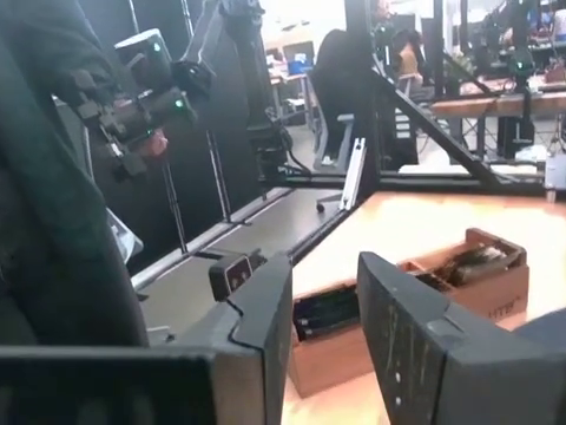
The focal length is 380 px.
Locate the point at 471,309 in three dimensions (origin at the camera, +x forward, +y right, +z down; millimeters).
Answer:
(347, 171, 88)

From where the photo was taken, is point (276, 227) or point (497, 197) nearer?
point (497, 197)

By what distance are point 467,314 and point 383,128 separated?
2.395ft

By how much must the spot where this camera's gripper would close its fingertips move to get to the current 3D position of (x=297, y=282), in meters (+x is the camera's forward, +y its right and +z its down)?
(0.384, 0.008, 0.072)

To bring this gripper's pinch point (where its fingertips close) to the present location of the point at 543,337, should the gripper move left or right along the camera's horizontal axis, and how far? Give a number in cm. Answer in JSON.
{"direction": "right", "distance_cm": 21.9}

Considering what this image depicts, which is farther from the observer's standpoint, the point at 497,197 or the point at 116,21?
the point at 116,21

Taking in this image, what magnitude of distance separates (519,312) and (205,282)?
2008 mm

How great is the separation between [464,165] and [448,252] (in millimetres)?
322

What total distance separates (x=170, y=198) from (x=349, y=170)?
202.4 cm

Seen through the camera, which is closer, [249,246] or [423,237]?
[423,237]

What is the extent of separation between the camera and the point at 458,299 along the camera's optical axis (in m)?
0.341

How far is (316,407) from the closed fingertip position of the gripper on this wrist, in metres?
0.240

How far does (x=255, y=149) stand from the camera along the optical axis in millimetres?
906

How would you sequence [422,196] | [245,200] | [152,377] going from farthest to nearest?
[245,200], [422,196], [152,377]

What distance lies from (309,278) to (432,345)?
0.441 metres

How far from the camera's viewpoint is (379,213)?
676 mm

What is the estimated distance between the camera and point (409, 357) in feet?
0.228

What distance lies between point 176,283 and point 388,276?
232.1 cm

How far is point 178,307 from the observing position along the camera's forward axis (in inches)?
79.92

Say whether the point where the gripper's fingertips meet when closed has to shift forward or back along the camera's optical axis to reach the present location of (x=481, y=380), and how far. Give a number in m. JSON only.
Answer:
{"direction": "back", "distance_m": 0.059}

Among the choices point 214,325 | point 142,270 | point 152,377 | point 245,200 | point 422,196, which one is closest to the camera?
point 152,377

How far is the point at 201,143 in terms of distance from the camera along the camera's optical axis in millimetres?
2811

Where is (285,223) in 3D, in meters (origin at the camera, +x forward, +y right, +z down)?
(2.864, 0.021, 0.083)

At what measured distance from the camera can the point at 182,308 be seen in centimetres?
201.3

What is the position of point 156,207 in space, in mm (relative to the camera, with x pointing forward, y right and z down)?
(2464, -814, -34)

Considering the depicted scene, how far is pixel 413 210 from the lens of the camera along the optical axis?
65.8 centimetres

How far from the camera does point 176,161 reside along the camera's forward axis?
2603 millimetres
